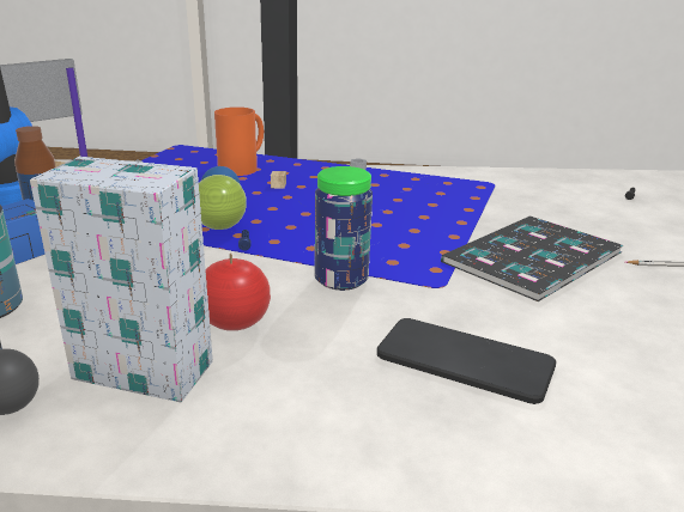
**Now find how far the point at (169, 392) is from the pencil at (679, 263). Use a full sentence.**
In the real scene, the pencil at (679, 263) and the point at (169, 392) are separated by 23.5 inches, point to point.

**Now find how far the book at (532, 256) is from the phone at (470, 359). Use a full sentence.**
In the real scene, the phone at (470, 359) and the book at (532, 256) are separated by 9.3 inches, point to point.

**Now find how far the point at (29, 270) is from the point at (234, 325). Use a full sentence.**
In the real scene, the point at (234, 325) and the point at (29, 270) are separated by 11.7 inches, point to point.

**Now find how far the point at (234, 336) is from the point at (379, 349). Use a full sentence.**
In the real scene, the point at (379, 349) and the point at (234, 336) are separated by 5.5 inches, point to point.

**Now find how far the point at (285, 291) is from the point at (31, 363). Use a full sentence.**
In the real scene, the point at (31, 363) and the point at (285, 291) are separated by 10.9 inches, point to point.

**Quick one: depth of the phone at (470, 359)? Use a full sentence.**
The phone at (470, 359) is at a depth of 22.6 inches.

**Between the point at (234, 325) and the point at (29, 270), what's closest to the camera? Use a full sentence.**
Measured from the camera, the closer of the point at (234, 325) and the point at (29, 270) is the point at (234, 325).

**The pencil at (679, 263) is how far from the camera? Use a full sentence.**
Measured from the camera, the pencil at (679, 263) is 30.3 inches away.

